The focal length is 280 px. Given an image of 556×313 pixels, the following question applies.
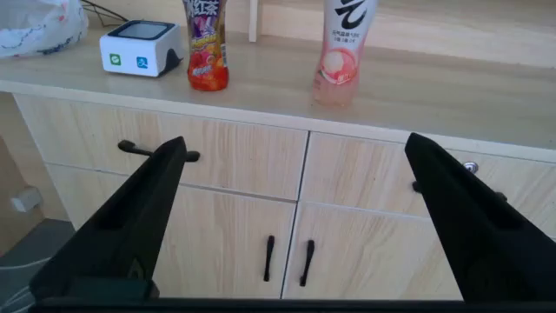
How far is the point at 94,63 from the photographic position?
49.9 centimetres

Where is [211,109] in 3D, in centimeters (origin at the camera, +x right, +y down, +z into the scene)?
(-9.0, -6.4, 39.2)

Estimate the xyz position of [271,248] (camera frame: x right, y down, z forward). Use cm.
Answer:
(-0.9, 16.3, 50.7)

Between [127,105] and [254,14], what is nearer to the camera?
[127,105]

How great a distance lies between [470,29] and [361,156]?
521mm

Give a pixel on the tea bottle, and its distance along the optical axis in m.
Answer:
(206, 45), 0.397 m

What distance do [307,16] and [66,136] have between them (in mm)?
587

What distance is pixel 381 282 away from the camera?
554 millimetres

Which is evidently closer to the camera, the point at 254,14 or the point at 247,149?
the point at 247,149

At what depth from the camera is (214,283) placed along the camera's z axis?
590 mm

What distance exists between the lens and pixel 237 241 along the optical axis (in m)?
0.512

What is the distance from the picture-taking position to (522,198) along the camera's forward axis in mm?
426

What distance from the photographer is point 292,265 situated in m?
0.537

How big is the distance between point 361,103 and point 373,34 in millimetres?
379

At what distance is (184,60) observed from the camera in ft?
1.796

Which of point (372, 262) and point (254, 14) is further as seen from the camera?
point (254, 14)

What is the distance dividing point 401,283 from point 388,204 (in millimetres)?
206

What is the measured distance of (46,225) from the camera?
126.9cm
